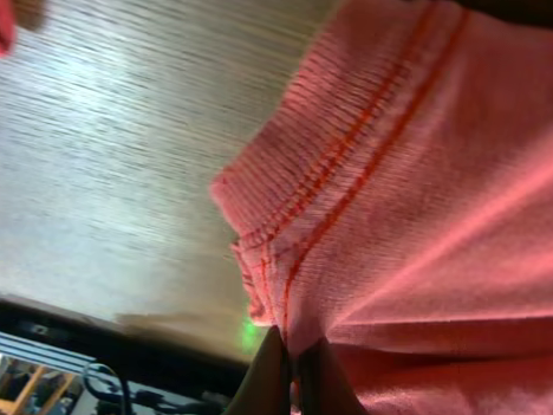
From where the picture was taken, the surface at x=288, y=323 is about 9 centimeters away.
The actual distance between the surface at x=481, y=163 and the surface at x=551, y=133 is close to 2 centimeters.
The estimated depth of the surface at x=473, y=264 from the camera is 13 centimeters.
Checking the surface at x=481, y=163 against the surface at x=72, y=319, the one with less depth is the surface at x=481, y=163.
